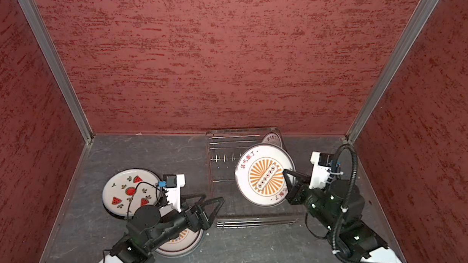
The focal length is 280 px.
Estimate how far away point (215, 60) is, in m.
0.986
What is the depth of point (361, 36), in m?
0.938
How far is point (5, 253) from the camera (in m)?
0.761
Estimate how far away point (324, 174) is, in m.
0.655
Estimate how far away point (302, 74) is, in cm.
103.5
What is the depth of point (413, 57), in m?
0.926
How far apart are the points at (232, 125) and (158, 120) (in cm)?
33.3
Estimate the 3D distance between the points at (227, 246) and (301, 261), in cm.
24.0
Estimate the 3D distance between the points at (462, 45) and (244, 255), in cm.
85.6
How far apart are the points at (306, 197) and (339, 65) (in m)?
0.613
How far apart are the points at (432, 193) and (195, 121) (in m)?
0.876
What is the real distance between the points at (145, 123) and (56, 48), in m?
0.428
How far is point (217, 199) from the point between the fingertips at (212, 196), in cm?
5.4
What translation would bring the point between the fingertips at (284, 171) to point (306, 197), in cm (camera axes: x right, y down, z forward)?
2.7, 5.9, -9.5
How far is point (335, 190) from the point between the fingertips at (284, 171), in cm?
20.2
